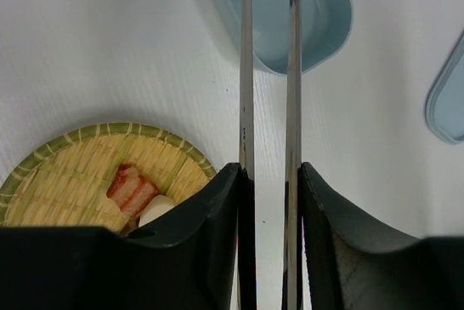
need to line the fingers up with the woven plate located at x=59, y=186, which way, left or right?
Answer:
Left
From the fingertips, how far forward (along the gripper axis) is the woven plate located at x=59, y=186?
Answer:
Approximately 4.6 centimetres
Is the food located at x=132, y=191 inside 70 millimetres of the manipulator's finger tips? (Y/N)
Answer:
N
